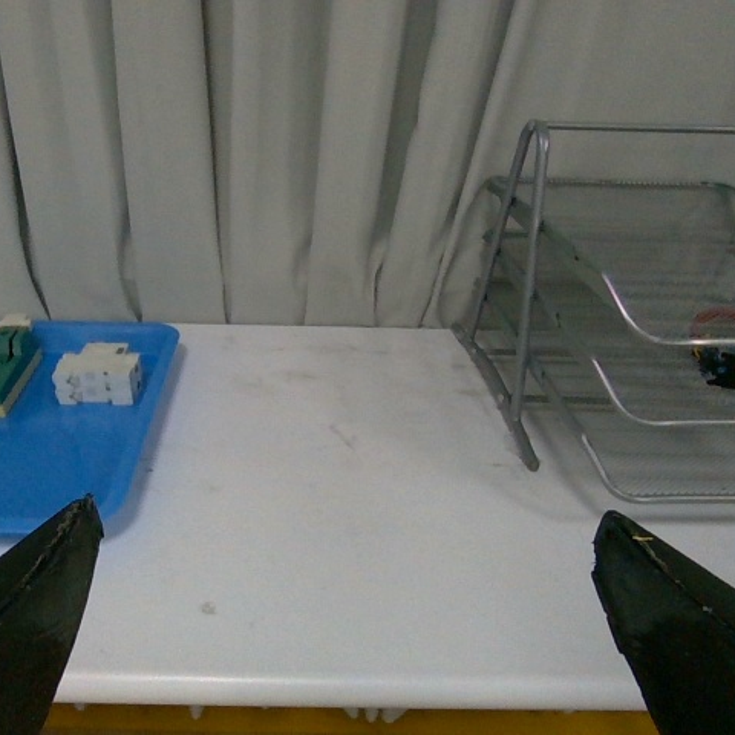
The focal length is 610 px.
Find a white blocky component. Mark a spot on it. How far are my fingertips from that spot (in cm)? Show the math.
Where the fingertips would meet: at (336, 505), depth ≈ 10.2 cm
White blocky component: at (97, 375), depth ≈ 58.3 cm
Ahead = object depth − fingertip depth = 58.3 − 10.2 = 48.1 cm
Right of the fingertips ≈ -18.6 cm
Down from the fingertips ≈ -2.2 cm
Straight-line distance = √(ahead² + right² + down²) = √(48.1² + (-18.6)² + (-2.2)²) = 51.6 cm
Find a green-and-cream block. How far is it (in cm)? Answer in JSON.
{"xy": [0, 369], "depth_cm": 59.2}
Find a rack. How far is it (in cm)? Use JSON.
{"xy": [529, 261], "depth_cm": 52.2}
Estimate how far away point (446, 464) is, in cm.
53.2
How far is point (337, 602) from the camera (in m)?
0.405
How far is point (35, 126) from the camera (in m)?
0.612
